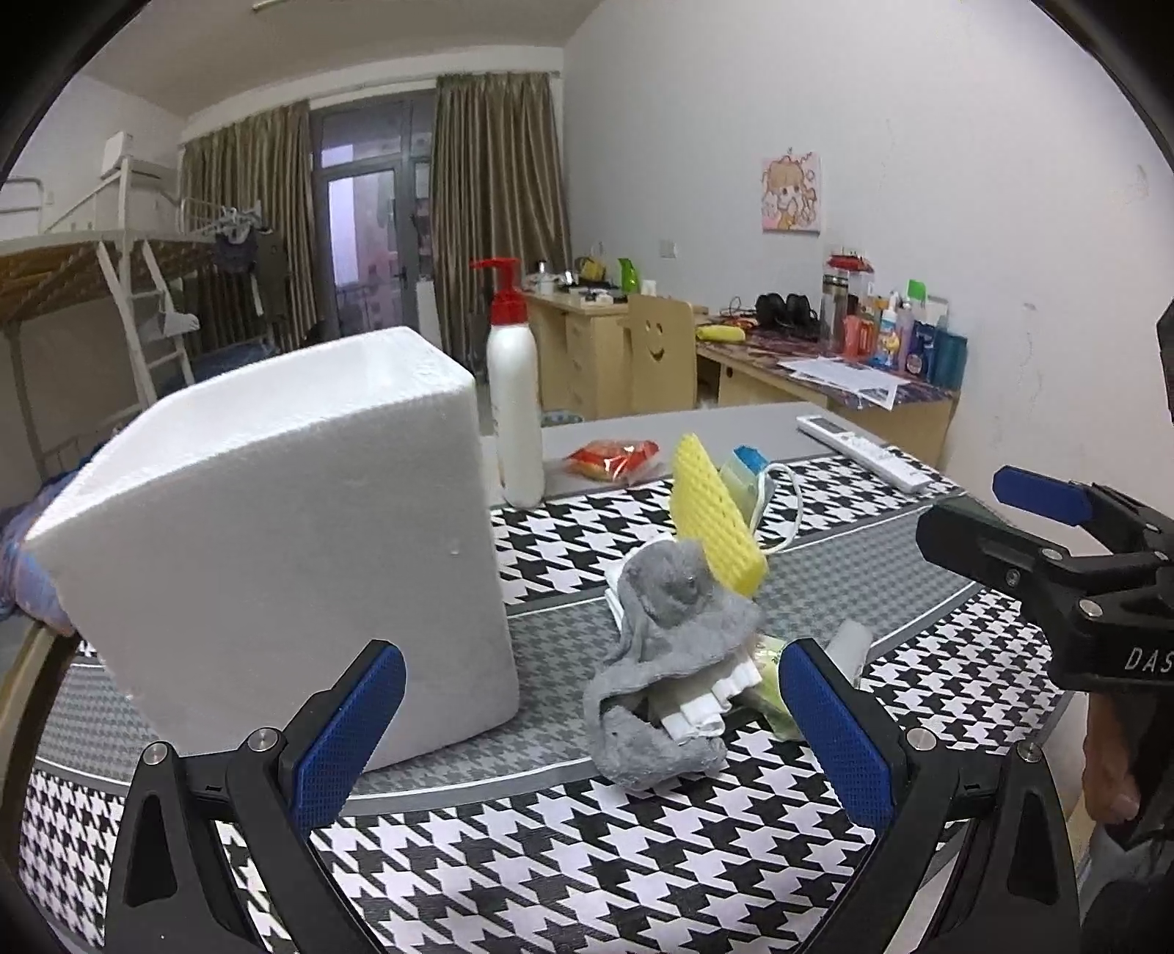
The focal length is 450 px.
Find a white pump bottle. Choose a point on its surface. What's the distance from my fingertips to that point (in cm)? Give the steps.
Where the fingertips would meet: pixel (589, 629), depth ≈ 13.1 cm
White pump bottle: pixel (514, 412), depth ≈ 33.1 cm
Ahead = object depth − fingertip depth = 33.1 − 13.1 = 20.0 cm
Right of the fingertips ≈ -5.7 cm
Down from the fingertips ≈ -10.9 cm
Distance = √(ahead² + right² + down²) = √(20.0² + (-5.7)² + (-10.9)²) = 23.5 cm
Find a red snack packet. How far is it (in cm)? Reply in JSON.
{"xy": [613, 459], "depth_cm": 40.4}
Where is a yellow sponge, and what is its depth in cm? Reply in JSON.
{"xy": [716, 514], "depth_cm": 21.2}
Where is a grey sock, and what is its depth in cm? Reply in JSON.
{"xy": [665, 624], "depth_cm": 17.5}
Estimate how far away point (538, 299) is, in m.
2.347
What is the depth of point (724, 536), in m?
0.205
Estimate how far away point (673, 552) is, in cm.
18.6
